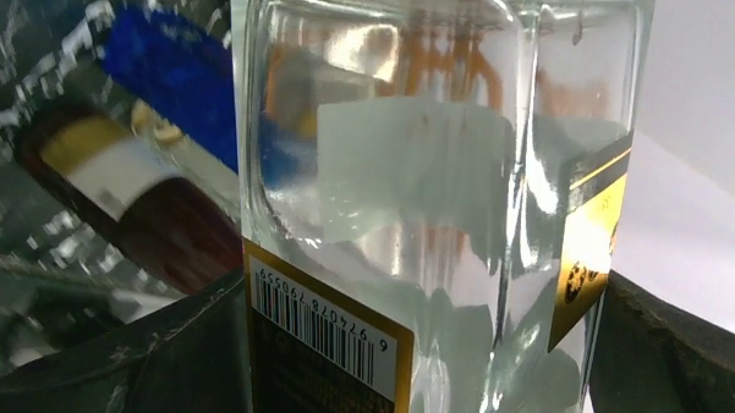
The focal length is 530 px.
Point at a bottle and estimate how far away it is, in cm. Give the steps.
Position in the image: (119, 187)
Edges: (100, 233), (160, 160)
Span in the image = √((160 − 100)² + (233 − 160)²) = 94 px
Physical span ≈ 7.0 cm
Depth = focal length × physical span ÷ span in the image = 530 × 7.0 ÷ 94 = 39.5 cm
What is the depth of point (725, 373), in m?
0.055
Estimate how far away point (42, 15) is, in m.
0.358
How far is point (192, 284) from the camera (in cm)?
39.4
